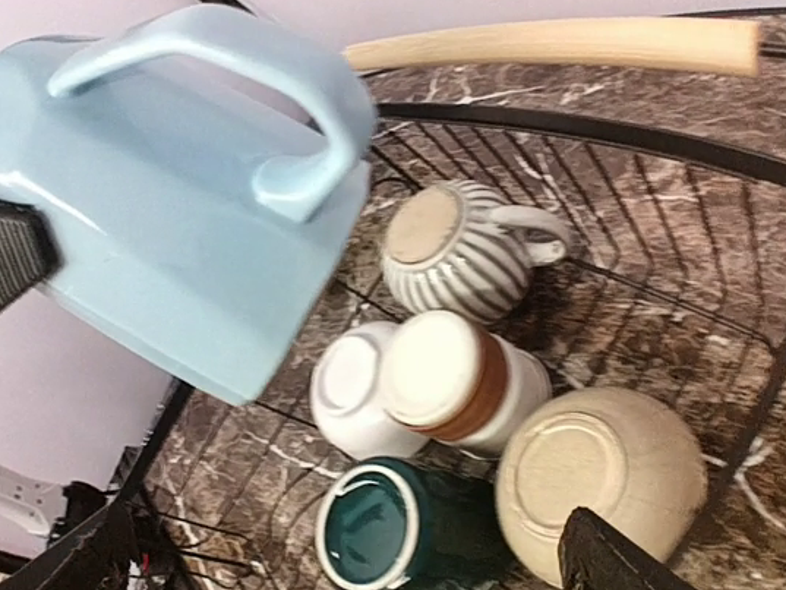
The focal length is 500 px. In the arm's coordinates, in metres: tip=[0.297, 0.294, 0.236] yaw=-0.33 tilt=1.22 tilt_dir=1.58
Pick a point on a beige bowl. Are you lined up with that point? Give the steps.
Beige bowl: pixel (605, 450)
Spot straight below the gripper: (618, 559)
Error right in the picture ≈ 0.024 m, after correcting for the viewing angle (in raw pixels, the point is left of the landing spot)
Error up in the picture ≈ 0.044 m
Picture right, in the arm's axes = (cos(yaw), sin(yaw)) = (cos(-0.33), sin(-0.33)) = (0.946, -0.324)
Picture up, in the arm's axes = (-sin(yaw), cos(yaw)) = (0.324, 0.946)
Move = error right × picture right + error up × picture up = 0.024 × (0.946, -0.324) + 0.044 × (0.324, 0.946) = (0.037, 0.034) m
New position = tip + move = (0.297, 0.294) + (0.037, 0.034) = (0.334, 0.328) m
Distance to move = √(0.037² + 0.034²) = 0.050 m
Lined up (within 0.02 m)? 0.050 ≥ 0.02, so no
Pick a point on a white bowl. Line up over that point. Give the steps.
White bowl: pixel (349, 412)
Spot straight below the gripper: (618, 559)
Error right in the picture ≈ -0.140 m
Error up in the picture ≈ 0.119 m
Picture right, in the arm's axes = (cos(yaw), sin(yaw)) = (cos(-0.33), sin(-0.33)) = (0.946, -0.324)
Picture up, in the arm's axes = (-sin(yaw), cos(yaw)) = (0.324, 0.946)
Move = error right × picture right + error up × picture up = -0.140 × (0.946, -0.324) + 0.119 × (0.324, 0.946) = (-0.094, 0.158) m
New position = tip + move = (0.297, 0.294) + (-0.094, 0.158) = (0.203, 0.452) m
Distance to move = √((-0.094)² + 0.158²) = 0.184 m
Already lined up (within 0.02 m)? 0.184 ≥ 0.02, so no
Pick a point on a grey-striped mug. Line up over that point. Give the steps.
Grey-striped mug: pixel (463, 251)
Spot straight below the gripper: (618, 559)
Error right in the picture ≈ -0.027 m
Error up in the picture ≈ 0.181 m
Picture right, in the arm's axes = (cos(yaw), sin(yaw)) = (cos(-0.33), sin(-0.33)) = (0.946, -0.324)
Picture up, in the arm's axes = (-sin(yaw), cos(yaw)) = (0.324, 0.946)
Move = error right × picture right + error up × picture up = -0.027 × (0.946, -0.324) + 0.181 × (0.324, 0.946) = (0.033, 0.180) m
New position = tip + move = (0.297, 0.294) + (0.033, 0.180) = (0.330, 0.474) m
Distance to move = √(0.033² + 0.180²) = 0.183 m
Already lined up (within 0.02 m)? 0.183 ≥ 0.02, so no
